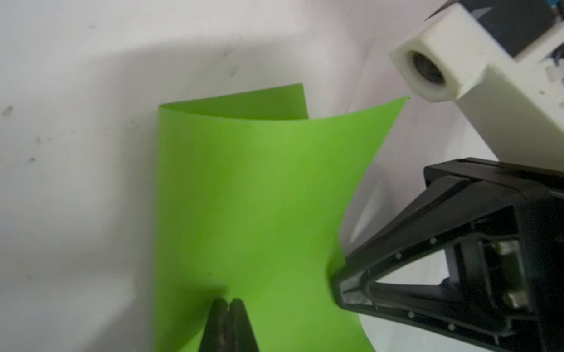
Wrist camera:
> Looking at this photo, is the surface at column 256, row 26 or the surface at column 111, row 194 farther from where the picture was taken?
the surface at column 256, row 26
> What is the depth value of the surface at column 476, row 212?
~5.6 in
> Camera-to-surface at column 112, row 205 range?
~3.5 in
> In the actual world, the surface at column 43, row 180 is how far from the surface at column 89, row 258?
~1.0 in
> Estimate the distance that separates the surface at column 256, row 26 and the surface at column 111, row 194.
~3.5 in
> Camera-to-surface at column 440, row 177 range?
~7.0 in
> From the viewpoint of this shot, is the surface at column 89, row 258 under 1 in away? Answer yes or no.
no
> Tell me how far into the scene the surface at column 43, row 180 sits, measured from the camera.
~3.0 in
